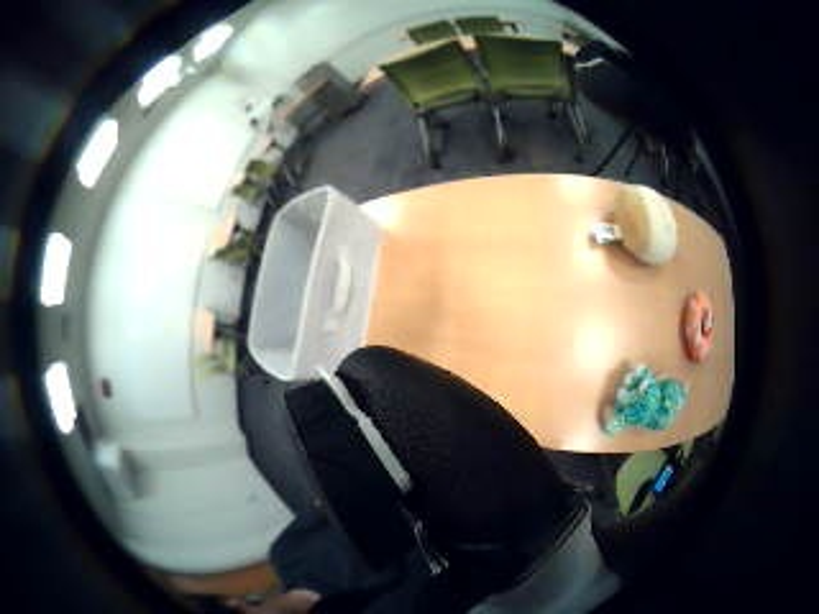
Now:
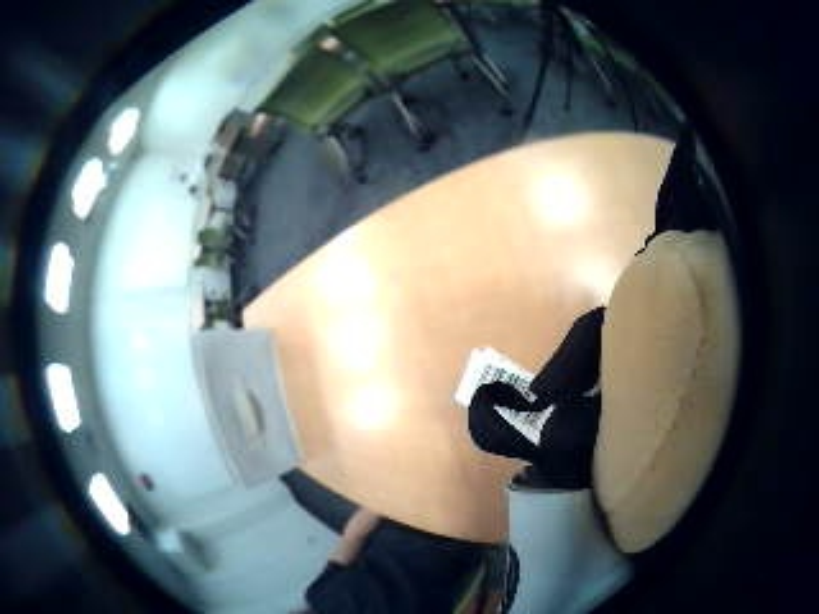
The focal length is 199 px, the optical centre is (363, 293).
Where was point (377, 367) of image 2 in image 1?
[502, 261]
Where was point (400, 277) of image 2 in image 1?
[531, 208]
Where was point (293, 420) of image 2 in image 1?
[368, 318]
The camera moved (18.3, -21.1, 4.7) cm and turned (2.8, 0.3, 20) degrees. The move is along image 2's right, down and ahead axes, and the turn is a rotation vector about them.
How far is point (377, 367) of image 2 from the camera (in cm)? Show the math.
Match in image 1: (502, 261)
Lens distortion: too large to triangulate
Depth ~ 24.7 cm
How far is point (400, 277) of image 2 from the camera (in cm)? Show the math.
Match in image 1: (531, 208)
Lens distortion: too large to triangulate
Depth ~ 22.6 cm
